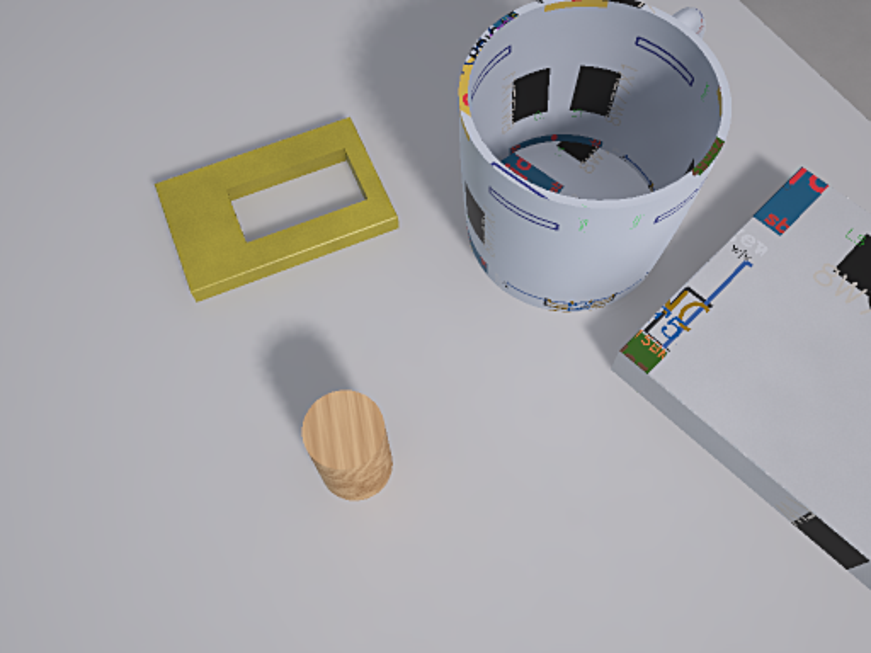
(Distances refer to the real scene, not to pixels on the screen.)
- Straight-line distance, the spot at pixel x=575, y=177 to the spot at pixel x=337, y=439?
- roughly 161 mm
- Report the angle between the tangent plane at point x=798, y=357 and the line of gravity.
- roughly 90°
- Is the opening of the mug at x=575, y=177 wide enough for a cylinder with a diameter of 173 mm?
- no
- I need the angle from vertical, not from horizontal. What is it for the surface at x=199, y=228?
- roughly 90°
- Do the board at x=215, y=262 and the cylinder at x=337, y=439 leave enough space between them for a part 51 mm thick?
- yes
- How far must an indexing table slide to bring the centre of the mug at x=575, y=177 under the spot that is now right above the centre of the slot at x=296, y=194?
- roughly 114 mm
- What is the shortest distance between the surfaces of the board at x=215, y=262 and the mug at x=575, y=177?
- roughly 28 mm
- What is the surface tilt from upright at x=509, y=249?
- roughly 3°
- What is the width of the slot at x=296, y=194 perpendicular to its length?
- roughly 29 mm
